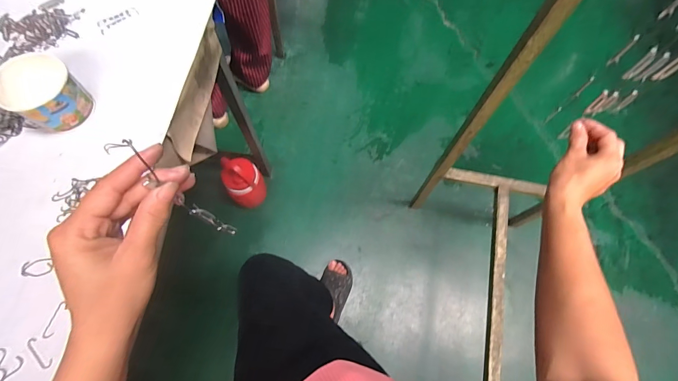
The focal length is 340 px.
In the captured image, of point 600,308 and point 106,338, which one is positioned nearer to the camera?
point 106,338

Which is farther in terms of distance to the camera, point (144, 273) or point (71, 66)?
point (71, 66)

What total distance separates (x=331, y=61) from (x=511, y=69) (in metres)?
1.078

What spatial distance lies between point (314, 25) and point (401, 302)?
1.252 m

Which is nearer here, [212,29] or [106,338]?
[106,338]

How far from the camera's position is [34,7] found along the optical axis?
1.876 ft

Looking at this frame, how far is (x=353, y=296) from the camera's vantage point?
3.822ft

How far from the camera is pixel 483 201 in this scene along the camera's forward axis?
4.167 feet

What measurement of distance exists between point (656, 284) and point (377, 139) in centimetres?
110.5

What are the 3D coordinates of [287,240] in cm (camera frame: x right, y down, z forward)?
(-18.3, 17.8, 121.1)

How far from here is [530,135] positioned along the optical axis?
4.545 feet

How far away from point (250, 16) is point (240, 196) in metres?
0.590

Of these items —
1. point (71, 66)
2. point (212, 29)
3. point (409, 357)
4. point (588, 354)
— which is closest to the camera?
point (588, 354)

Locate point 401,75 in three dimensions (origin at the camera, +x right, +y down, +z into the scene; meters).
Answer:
(0.275, -0.507, 1.505)

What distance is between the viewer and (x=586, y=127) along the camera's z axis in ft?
1.449

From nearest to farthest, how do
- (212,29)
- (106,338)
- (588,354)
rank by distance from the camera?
(106,338) < (588,354) < (212,29)

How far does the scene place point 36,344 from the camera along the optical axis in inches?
16.35

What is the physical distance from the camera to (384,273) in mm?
1201

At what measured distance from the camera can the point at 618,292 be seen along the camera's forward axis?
3.888 feet

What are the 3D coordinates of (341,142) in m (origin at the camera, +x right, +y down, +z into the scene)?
(0.011, -0.193, 1.381)

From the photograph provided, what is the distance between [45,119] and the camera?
470 millimetres

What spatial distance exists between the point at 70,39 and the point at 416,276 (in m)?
1.108

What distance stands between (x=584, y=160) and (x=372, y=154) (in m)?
0.960
